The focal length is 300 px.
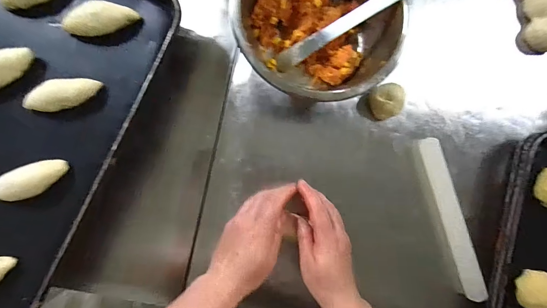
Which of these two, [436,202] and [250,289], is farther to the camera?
[436,202]

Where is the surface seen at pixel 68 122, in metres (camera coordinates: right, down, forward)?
(-0.252, -0.039, 0.380)

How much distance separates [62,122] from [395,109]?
16.83 inches

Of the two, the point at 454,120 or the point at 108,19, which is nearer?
the point at 108,19

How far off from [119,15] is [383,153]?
390 mm

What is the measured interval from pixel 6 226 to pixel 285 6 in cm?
43.4

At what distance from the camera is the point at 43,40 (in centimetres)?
38.2

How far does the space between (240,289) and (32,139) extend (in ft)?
1.010

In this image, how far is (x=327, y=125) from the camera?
1.406ft

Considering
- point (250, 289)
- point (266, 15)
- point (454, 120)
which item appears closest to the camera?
point (250, 289)

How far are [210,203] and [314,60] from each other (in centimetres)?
24.1

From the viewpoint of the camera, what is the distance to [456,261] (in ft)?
1.357

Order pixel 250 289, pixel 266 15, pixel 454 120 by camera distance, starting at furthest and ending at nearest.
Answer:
pixel 454 120 → pixel 266 15 → pixel 250 289

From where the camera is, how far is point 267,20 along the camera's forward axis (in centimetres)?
38.8

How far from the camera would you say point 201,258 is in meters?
0.414

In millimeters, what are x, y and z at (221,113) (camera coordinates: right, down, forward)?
(-72, -58, 425)

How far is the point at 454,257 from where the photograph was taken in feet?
1.365

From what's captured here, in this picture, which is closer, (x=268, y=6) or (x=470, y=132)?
(x=268, y=6)

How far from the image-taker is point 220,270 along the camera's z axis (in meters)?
0.352

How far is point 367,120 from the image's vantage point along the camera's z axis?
42.7 cm

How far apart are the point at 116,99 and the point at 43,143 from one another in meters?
0.099

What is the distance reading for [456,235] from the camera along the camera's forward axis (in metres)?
0.411

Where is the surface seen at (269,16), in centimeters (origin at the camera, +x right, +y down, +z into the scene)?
(-0.5, -18.0, 38.6)
